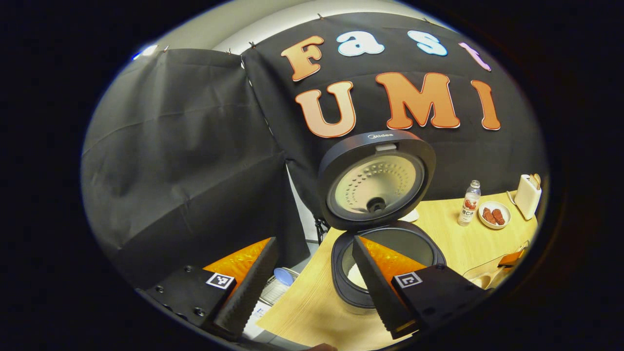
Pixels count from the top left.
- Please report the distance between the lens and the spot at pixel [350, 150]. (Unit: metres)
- about 0.197 m
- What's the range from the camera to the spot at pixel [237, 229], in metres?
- about 0.634 m
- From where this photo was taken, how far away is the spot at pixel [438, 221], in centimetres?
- about 42.8 cm
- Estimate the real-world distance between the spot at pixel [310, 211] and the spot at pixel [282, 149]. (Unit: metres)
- about 0.565 m
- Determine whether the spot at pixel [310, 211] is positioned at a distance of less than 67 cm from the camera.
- no
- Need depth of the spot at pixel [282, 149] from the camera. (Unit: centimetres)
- about 98.0 cm
